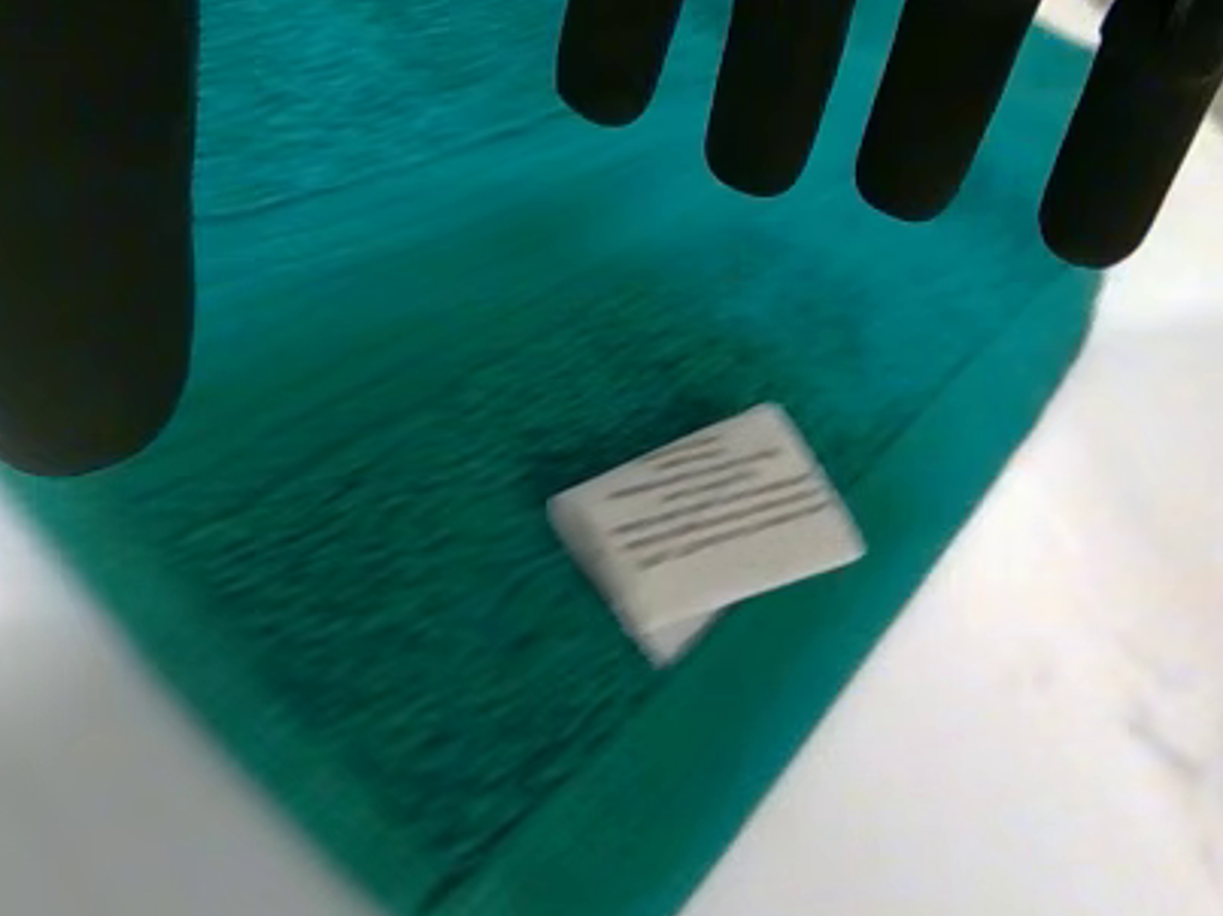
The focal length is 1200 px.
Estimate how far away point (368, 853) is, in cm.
11.9
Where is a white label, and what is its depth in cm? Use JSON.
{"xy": [708, 520], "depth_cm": 16.9}
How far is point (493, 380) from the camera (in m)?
0.17
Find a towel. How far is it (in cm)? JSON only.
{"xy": [462, 398], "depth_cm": 16.2}
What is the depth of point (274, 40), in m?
0.19
